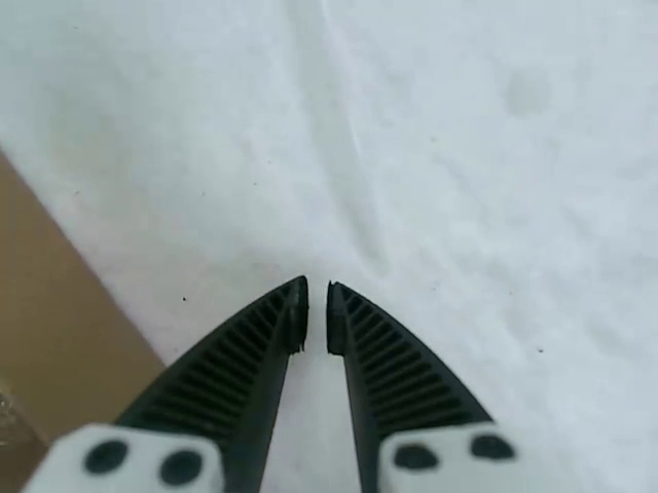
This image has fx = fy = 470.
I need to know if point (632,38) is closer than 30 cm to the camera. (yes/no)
Yes
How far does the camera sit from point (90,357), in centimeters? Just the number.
13.4
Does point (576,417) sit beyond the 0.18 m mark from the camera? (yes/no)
No
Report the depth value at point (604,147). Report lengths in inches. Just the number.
4.9
